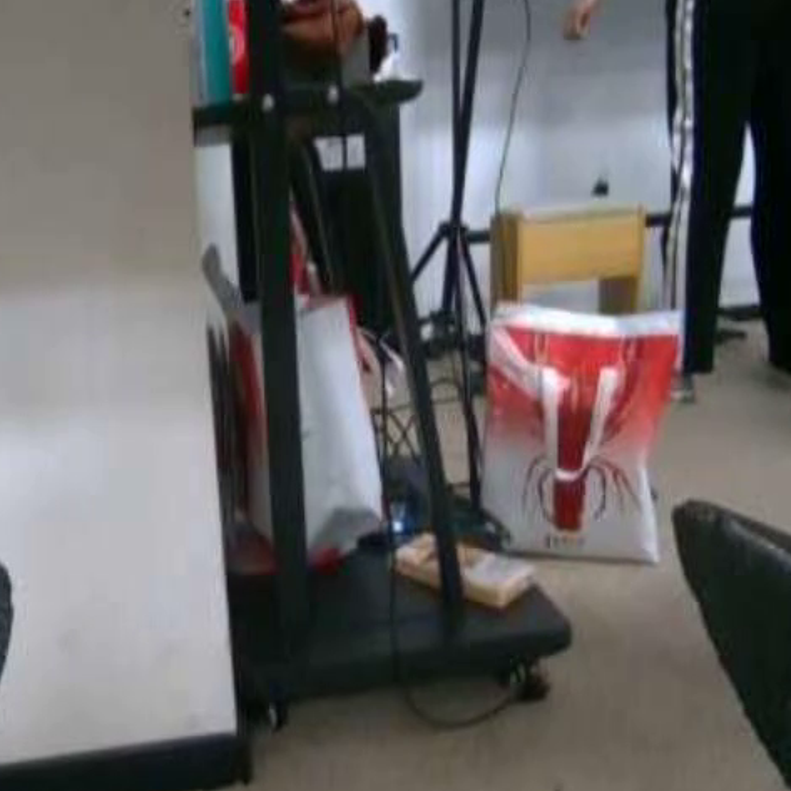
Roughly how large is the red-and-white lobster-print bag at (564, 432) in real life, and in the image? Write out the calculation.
Physical size ≈ 26.0 cm
Edges: (487, 428), (654, 437)
Apparent size = √((654 - 487)² + (437 - 428)²) = 167 px
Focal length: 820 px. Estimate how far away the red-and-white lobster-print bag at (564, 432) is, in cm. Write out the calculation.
Distance from the camera = focal length × physical size / apparent size = 820 × 26.0 / 167 = 127.7 cm
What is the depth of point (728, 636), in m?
0.108
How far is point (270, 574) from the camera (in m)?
1.201
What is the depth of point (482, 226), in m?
2.902
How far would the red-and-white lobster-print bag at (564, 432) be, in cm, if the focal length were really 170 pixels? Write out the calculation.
Distance from the camera = focal length × physical size / apparent size = 170 × 26.0 / 167 = 26.5 cm
